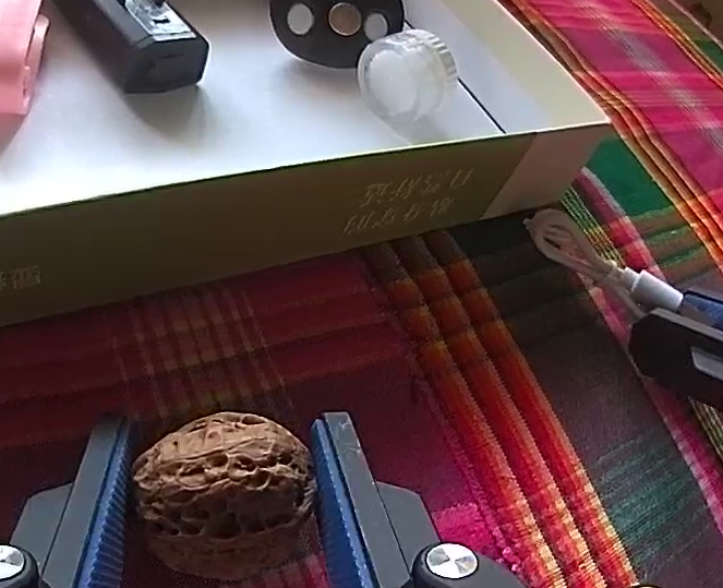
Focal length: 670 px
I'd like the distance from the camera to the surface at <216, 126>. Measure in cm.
18.3 cm
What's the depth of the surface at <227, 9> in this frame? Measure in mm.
219 mm
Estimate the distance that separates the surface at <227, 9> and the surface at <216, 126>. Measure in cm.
6.4 cm
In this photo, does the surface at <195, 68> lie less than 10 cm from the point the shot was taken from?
No
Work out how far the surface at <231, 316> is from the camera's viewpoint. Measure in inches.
5.9 in
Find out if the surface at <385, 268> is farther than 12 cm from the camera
Yes
